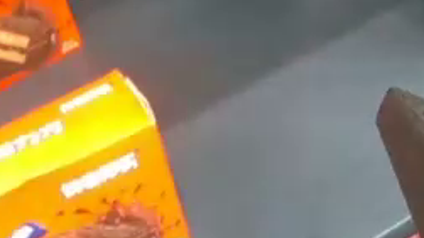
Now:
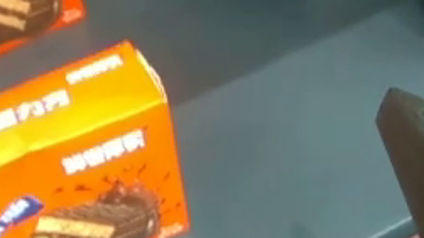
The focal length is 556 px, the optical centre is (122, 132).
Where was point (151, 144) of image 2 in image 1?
[144, 164]
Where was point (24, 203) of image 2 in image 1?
[28, 229]
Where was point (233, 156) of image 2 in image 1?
[231, 170]
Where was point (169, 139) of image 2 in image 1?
[162, 159]
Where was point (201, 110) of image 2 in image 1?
[198, 128]
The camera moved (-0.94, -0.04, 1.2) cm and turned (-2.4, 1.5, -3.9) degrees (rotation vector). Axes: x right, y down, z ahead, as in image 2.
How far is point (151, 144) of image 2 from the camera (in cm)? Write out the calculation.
Match in image 1: (144, 164)
Lens distortion: small
Corrected for the turn = (144, 164) rotated by (2.4, -1.5, 3.9) degrees = (128, 142)
Shift in x = 128 - 151 = -23 px
Pixels from centre = 128 - 122 = 6 px
Depth = (focal length * move right - pixels from centre * move ahead) / shift = (556 * (-0.94) - 6 * 1.2) / (-23) = (-522.64 - 7.2) / (-23) = -529.84 / (-23) = 23.0 cm
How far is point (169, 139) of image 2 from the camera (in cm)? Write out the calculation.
Match in image 1: (162, 159)
Lens distortion: small
Corrected for the turn = (162, 159) rotated by (2.4, -1.5, 3.9) degrees = (146, 138)
Shift in x = 146 - 169 = -23 px
Pixels from centre = 146 - 122 = 24 px
Depth = (focal length * move right - pixels from centre * move ahead) / shift = (556 * (-0.94) - 24 * 1.2) / (-23) = (-522.64 - 28.8) / (-23) = -551.44 / (-23) = 24.0 cm
